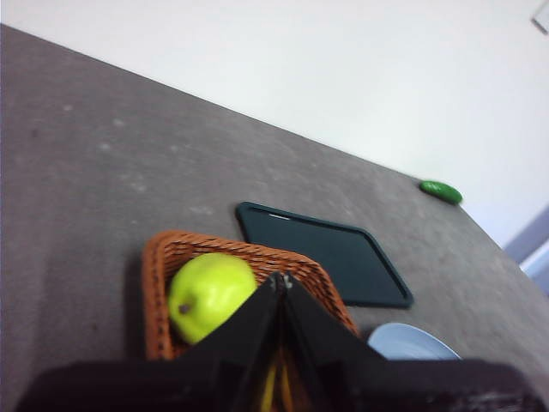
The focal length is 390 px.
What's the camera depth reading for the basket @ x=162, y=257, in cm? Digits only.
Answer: 31
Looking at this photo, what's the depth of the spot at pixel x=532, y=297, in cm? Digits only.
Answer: 88
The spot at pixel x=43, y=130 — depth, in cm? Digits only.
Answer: 46
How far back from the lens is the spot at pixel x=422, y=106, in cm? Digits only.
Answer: 97
